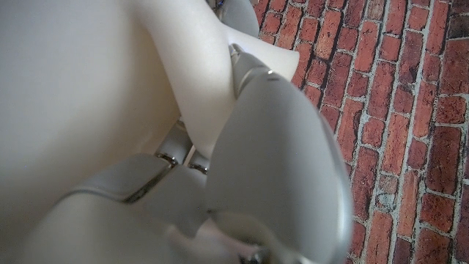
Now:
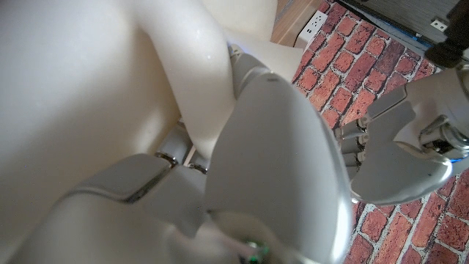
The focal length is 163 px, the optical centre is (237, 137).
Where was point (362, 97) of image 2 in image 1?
[329, 19]
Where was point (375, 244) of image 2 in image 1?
[379, 149]
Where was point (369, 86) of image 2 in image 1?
[333, 5]
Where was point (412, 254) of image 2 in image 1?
[417, 145]
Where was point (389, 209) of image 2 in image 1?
[383, 113]
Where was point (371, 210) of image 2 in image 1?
[367, 121]
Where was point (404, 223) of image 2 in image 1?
[402, 119]
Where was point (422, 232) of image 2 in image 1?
[421, 122]
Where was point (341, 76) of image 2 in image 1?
[302, 7]
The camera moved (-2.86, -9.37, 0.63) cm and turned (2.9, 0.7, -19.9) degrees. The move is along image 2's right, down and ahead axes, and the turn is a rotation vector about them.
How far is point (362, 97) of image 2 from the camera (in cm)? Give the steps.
In image 1: (329, 19)
Lens distortion: small, but non-square pixels can throw off triangulation
Depth by eye ≈ 60.8 cm
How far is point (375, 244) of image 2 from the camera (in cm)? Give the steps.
In image 1: (379, 149)
Lens distortion: small, but non-square pixels can throw off triangulation
Depth by eye ≈ 49.0 cm
